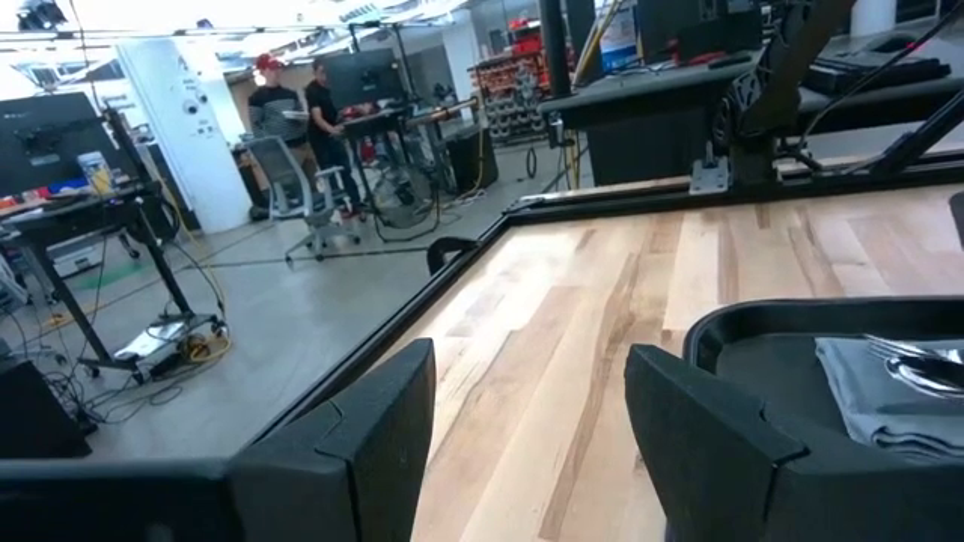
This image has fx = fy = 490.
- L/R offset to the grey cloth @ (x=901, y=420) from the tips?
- right by 0.227 meters
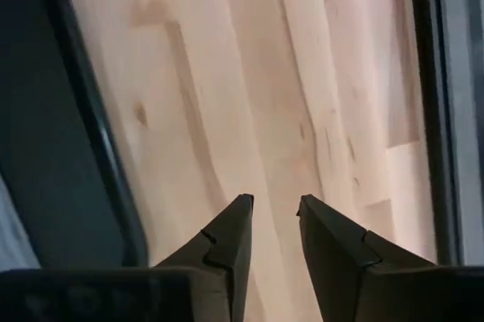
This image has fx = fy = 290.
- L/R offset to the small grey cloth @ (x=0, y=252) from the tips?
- left by 0.200 meters
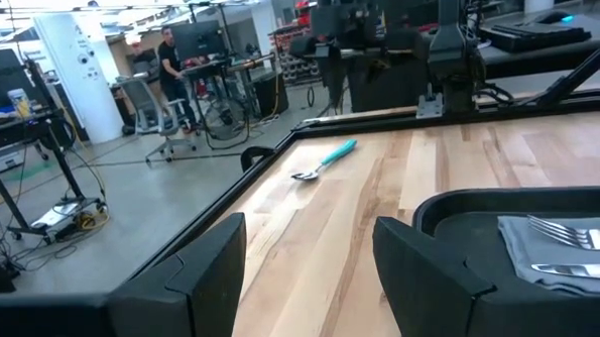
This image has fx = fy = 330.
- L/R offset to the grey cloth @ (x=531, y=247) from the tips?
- right by 0.225 meters
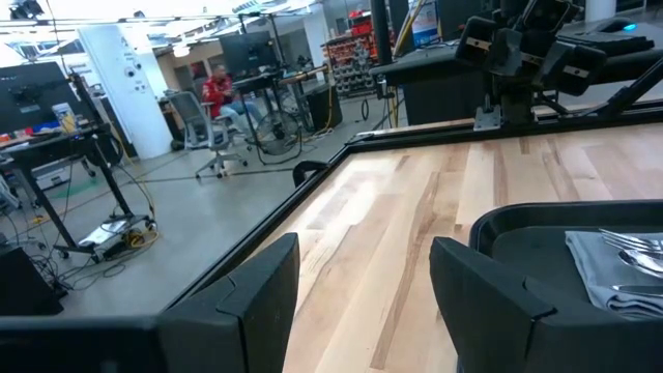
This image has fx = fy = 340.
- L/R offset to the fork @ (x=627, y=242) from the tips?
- right by 0.264 meters
